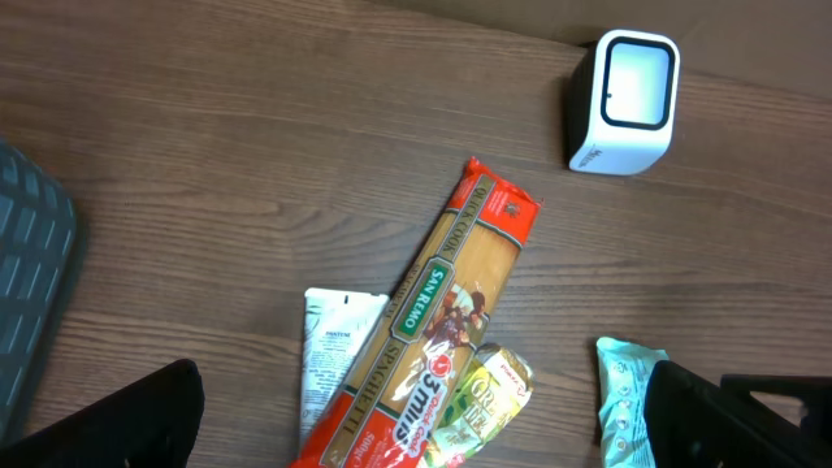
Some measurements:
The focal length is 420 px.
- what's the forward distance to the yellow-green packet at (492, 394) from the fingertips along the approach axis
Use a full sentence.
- The forward offset of the yellow-green packet at (492, 394) from the gripper's fingertips along the approach axis is 18.0 cm.
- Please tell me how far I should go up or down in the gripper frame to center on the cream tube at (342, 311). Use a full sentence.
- The gripper's vertical error to the cream tube at (342, 311), expressed in its own frame, is 15.1 cm down.
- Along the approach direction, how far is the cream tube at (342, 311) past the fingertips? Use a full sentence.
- Counting only the direction the gripper points, the cream tube at (342, 311) is ahead of the jaw tips by 23.3 cm.
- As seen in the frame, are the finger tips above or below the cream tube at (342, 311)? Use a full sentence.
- In the frame, the finger tips are below the cream tube at (342, 311).
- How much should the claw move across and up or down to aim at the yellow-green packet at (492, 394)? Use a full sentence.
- Before approaching the yellow-green packet at (492, 394), the arm must first move 6.0 cm to the right and 19.5 cm down.
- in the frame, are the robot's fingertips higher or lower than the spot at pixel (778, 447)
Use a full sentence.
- The robot's fingertips are higher in the frame.
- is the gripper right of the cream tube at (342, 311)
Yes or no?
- Yes
